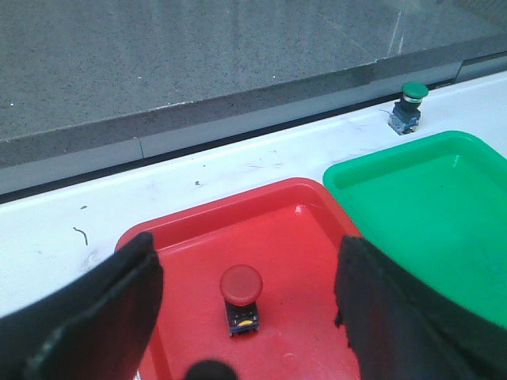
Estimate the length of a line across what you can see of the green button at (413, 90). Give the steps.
Real size ≈ 3.8 cm
Edges: (402, 90), (428, 90)
Size in the image = 428 − 402 = 26 px
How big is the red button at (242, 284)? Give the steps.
Real size ≈ 3.7 cm
Edges: (221, 291), (261, 278)
Size in the image = √((261 − 221)² + (291 − 278)²) = 42 px
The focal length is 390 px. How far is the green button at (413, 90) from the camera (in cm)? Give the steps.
Depth = focal length × real size / size in the image = 390 × 3.8 / 26 = 57.0 cm
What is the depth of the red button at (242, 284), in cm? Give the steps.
Depth = focal length × real size / size in the image = 390 × 3.7 / 42 = 34.4 cm
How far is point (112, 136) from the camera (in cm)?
50.0
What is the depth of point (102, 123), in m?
0.48
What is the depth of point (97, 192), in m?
0.52
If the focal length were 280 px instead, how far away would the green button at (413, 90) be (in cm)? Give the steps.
Depth = focal length × real size / size in the image = 280 × 3.8 / 26 = 40.9 cm
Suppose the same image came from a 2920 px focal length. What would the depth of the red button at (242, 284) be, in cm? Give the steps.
Depth = focal length × real size / size in the image = 2920 × 3.7 / 42 = 257.2 cm
